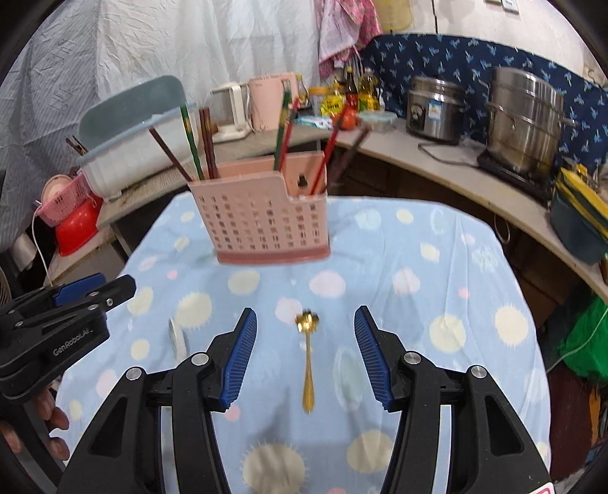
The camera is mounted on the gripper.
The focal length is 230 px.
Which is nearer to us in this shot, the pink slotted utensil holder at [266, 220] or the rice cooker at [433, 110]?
the pink slotted utensil holder
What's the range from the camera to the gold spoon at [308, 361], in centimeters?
about 24.1 centimeters
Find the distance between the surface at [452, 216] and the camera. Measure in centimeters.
about 38.6 centimeters
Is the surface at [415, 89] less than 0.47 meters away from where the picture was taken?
no
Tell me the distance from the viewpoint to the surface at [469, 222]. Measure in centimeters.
about 37.2 centimeters
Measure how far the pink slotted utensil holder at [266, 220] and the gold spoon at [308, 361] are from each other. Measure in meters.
about 0.185 meters
